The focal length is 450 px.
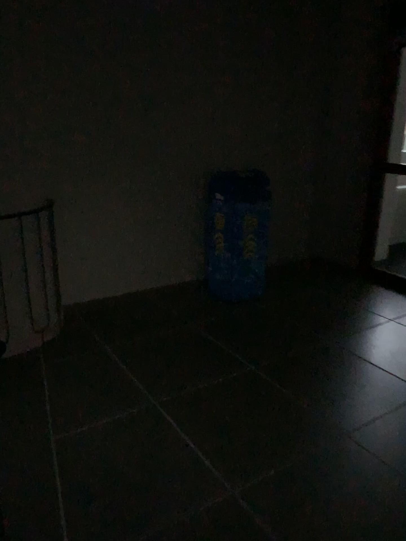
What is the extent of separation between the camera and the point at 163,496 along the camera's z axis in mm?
1828

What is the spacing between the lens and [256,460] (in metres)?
2.02

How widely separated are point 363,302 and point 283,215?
116 centimetres

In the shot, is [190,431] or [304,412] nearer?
[190,431]

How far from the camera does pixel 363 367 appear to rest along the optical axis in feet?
9.20

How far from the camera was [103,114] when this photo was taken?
3.27 metres

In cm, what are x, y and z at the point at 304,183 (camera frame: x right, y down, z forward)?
(102, -81, 450)

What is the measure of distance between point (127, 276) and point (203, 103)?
1.55 metres

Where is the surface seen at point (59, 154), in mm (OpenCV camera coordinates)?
(-1013, -782, 3191)

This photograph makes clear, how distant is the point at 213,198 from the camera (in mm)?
3730

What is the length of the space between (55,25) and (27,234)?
1.42 m

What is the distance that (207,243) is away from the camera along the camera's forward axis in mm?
3943

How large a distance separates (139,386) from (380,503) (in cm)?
134

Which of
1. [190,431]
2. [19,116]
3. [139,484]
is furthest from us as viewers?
[19,116]

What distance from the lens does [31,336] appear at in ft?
11.2

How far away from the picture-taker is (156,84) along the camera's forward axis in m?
3.42

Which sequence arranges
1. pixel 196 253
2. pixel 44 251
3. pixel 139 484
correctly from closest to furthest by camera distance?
pixel 139 484 → pixel 44 251 → pixel 196 253

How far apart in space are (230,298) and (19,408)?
191 centimetres

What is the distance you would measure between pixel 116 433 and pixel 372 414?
1.32 meters

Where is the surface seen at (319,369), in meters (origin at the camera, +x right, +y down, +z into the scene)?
(0.72, 0.65, 2.78)

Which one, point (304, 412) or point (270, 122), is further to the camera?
point (270, 122)

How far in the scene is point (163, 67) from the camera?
3.41 metres
